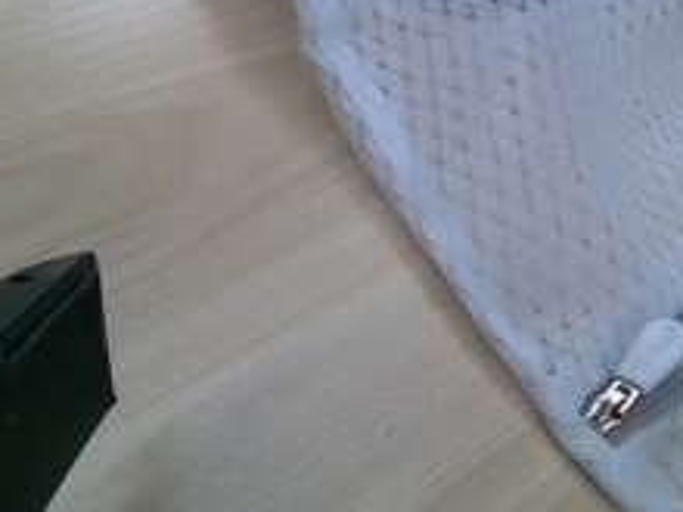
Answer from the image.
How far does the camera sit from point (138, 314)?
Looks like 5.7 inches.

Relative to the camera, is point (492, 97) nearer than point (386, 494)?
no

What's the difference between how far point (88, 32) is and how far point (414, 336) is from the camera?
It's 1.2 inches farther away.

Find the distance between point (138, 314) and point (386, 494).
It's about 2.5 inches.

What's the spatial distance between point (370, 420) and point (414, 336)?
I'd say 0.9 inches.

